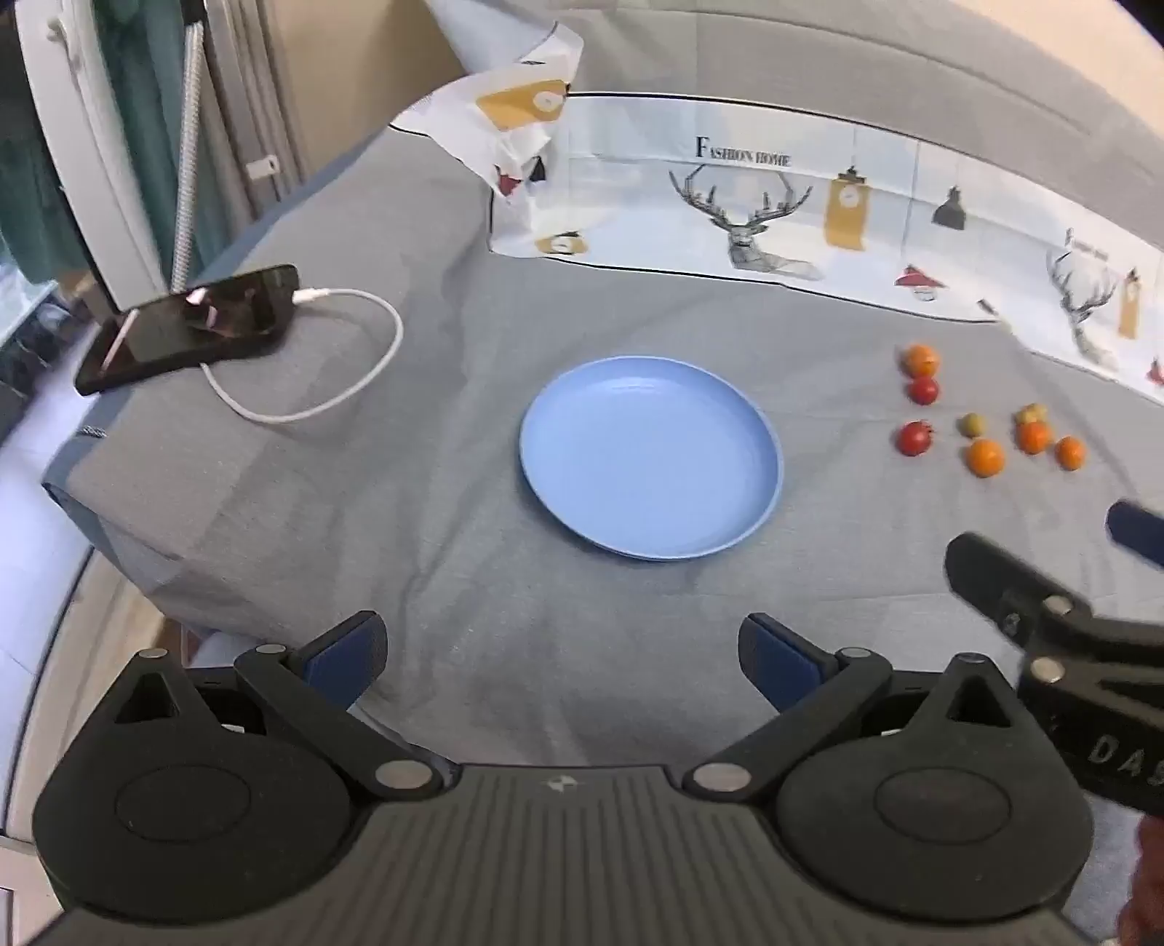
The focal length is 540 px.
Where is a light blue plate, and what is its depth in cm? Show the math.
Pixel: (648, 458)
Endpoints: (525, 416), (776, 499)
Span in the image = sqrt((776 - 525)^2 + (499 - 416)^2) = 264 px
Physical span ≈ 19.8 cm
Depth = focal length * physical span / span in the image = 540 * 19.8 / 264 = 40.5 cm
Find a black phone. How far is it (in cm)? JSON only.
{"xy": [240, 316], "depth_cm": 26.3}
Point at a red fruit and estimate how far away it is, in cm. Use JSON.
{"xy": [915, 438], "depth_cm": 41.4}
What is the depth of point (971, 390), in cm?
47.3
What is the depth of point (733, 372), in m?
0.482
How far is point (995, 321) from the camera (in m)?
0.546
